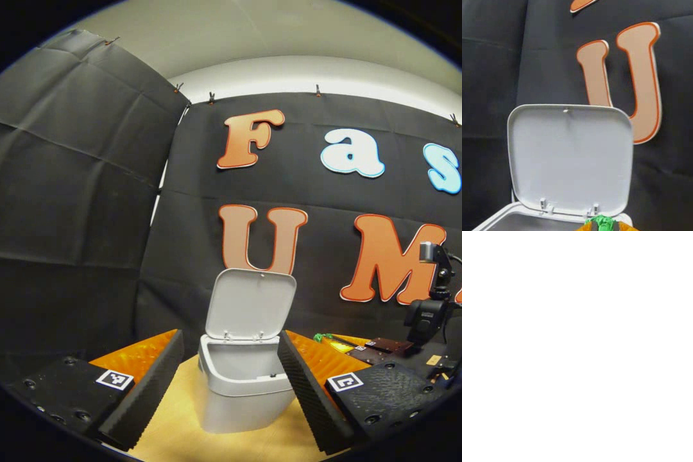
In the depth comparison of the surface at (613, 70) and the surface at (476, 74), the closer one is the surface at (613, 70).
Taking depth into account, the surface at (498, 204) and the surface at (664, 219) are 645mm apart.
Of the surface at (664, 219) and the surface at (497, 24), the lower depth value goes to the surface at (664, 219).
Along the camera's viewing axis, the surface at (521, 34) is 953mm out.
The surface at (468, 14) is at a depth of 745mm.
